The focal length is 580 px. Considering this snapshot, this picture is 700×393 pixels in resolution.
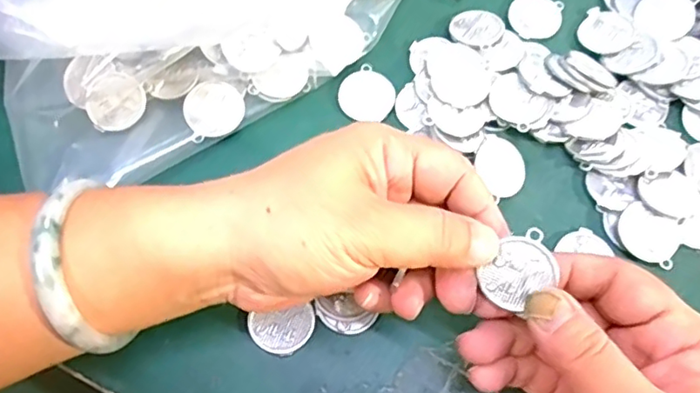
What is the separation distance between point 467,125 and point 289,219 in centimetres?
13.0

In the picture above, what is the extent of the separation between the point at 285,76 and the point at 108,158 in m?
0.10

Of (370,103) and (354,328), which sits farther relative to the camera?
(370,103)

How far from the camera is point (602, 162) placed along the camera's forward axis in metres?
0.29

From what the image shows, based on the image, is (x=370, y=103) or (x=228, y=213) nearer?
(x=228, y=213)

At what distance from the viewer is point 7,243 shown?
0.21 meters

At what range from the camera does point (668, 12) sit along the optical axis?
32.0cm

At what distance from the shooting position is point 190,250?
202 mm

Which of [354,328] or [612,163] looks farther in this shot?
[612,163]

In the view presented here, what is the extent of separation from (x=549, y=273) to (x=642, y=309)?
0.03 meters

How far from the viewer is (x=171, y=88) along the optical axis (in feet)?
0.99

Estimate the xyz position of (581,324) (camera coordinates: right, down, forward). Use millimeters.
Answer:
(80, 44, 201)

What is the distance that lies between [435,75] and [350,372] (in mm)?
155

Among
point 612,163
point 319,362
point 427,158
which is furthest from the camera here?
point 612,163

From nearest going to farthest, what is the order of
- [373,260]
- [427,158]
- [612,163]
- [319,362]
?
1. [373,260]
2. [427,158]
3. [319,362]
4. [612,163]

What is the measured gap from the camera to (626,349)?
0.21 metres

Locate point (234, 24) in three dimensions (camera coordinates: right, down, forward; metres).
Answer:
(-0.058, -0.086, 0.290)

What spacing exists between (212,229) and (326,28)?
0.501 ft

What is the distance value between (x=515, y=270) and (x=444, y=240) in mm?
36

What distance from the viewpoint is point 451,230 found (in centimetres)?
20.9

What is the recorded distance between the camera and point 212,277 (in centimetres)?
21.1

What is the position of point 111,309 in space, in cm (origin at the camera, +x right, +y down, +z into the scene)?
(-8.9, 4.2, 21.6)

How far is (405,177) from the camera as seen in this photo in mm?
224
